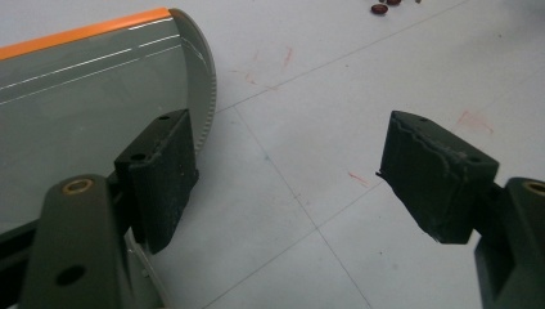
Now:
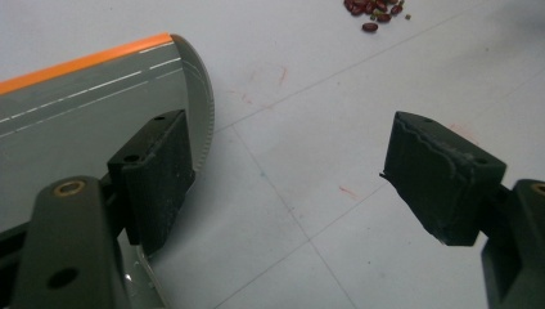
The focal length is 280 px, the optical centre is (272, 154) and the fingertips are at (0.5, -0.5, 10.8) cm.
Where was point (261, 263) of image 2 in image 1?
[265, 252]
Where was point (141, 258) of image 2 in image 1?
[136, 246]
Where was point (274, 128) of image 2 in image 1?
[279, 110]
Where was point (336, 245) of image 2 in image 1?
[345, 234]
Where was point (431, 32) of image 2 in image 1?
[442, 16]
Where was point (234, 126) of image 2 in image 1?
[236, 107]
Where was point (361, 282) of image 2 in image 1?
[372, 274]
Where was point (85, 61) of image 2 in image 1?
[69, 35]
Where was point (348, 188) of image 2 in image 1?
[358, 174]
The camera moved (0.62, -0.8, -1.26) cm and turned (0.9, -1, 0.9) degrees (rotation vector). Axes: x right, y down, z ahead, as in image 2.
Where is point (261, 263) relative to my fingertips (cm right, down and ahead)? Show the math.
Match in image 1: (265, 252)
Lens distortion: small, but the shift is too small to rely on once the turn is undone
Depth by eye ≈ 15.9 cm
Right of the camera = (x − centre x) × depth ÷ focal length = (261 − 272) × 15.9 ÷ 280 = -0.6 cm
Down from the camera = (y − centre y) × depth ÷ focal length = (263 − 154) × 15.9 ÷ 280 = 6.2 cm
Offset = (right, down, depth) − fingertips = (-0.6, 6.2, 15.9) − (0.5, -0.5, 10.8) = (-1.1, 6.7, 5.1) cm
If I closed now, would that point be between the fingertips? no
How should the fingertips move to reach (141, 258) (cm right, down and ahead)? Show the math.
Match in image 1: (136, 246)
Lens distortion: small
With the camera's turn undone = (136, 246) rotated by (-0.9, 1, -0.9) degrees = (143, 252)
Parallax in y = 252 − 258 = -6 px, too small to triangulate
Depth by eye ≈ 15.0 cm
Right of the camera = (x − centre x) × depth ÷ focal length = (141 − 272) × 15.0 ÷ 280 = -7.0 cm
Down from the camera = (y − centre y) × depth ÷ focal length = (258 − 154) × 15.0 ÷ 280 = 5.6 cm
Offset = (right, down, depth) − fingertips = (-7.0, 5.6, 15.0) − (0.5, -0.5, 10.8) = (-7.5, 6.1, 4.2) cm
If I closed now, would that point be between the fingertips? no
